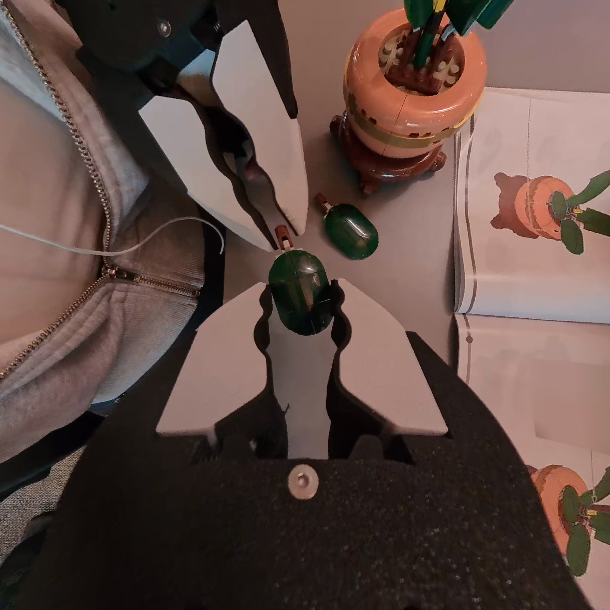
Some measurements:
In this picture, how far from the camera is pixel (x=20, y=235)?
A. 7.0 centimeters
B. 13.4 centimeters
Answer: B
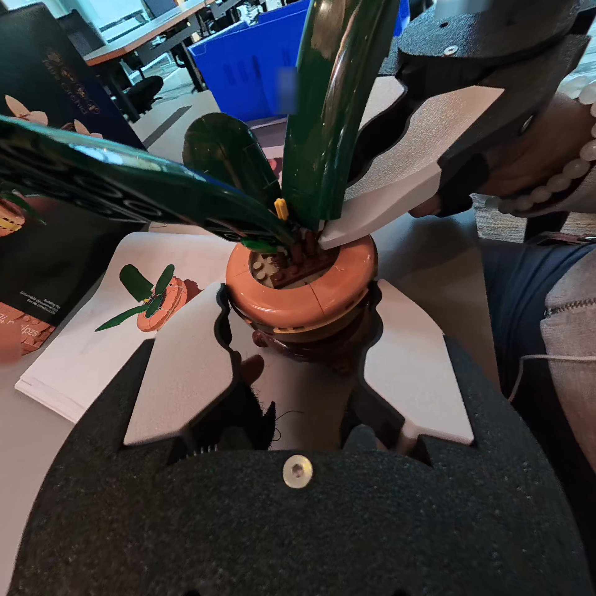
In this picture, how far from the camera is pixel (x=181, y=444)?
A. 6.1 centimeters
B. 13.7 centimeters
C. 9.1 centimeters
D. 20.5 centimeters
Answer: A
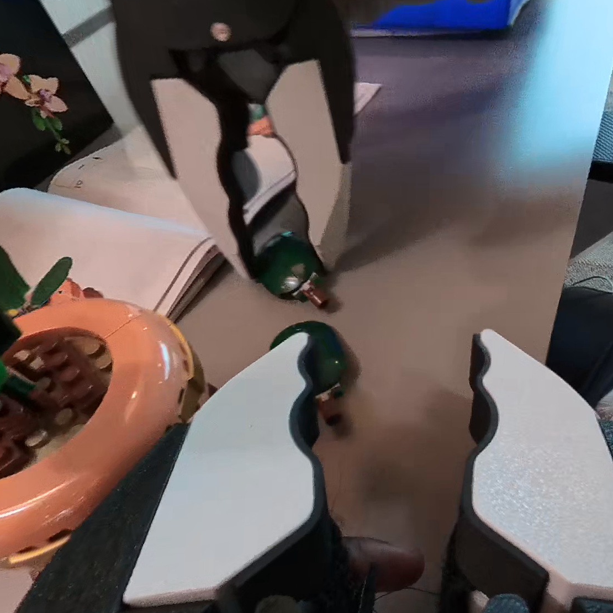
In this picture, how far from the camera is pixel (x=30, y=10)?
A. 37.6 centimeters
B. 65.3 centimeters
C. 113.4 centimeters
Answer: A
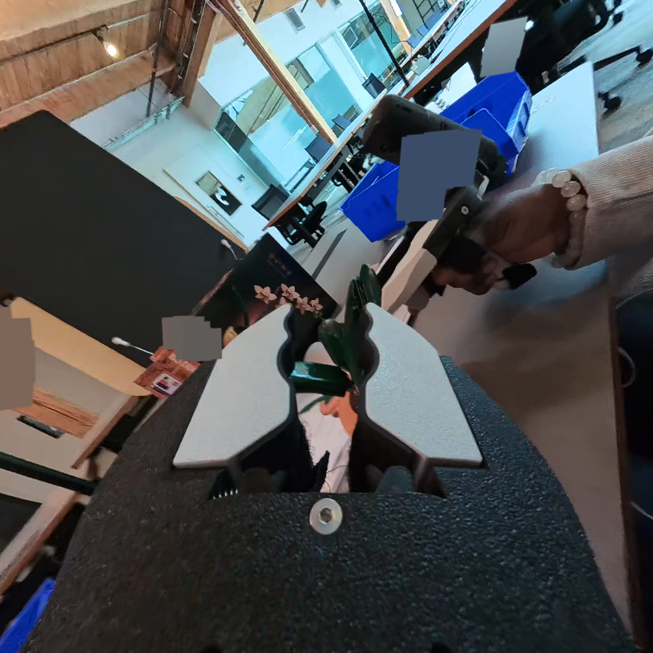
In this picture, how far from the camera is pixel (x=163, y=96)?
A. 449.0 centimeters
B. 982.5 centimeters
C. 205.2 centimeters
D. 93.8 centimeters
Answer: A
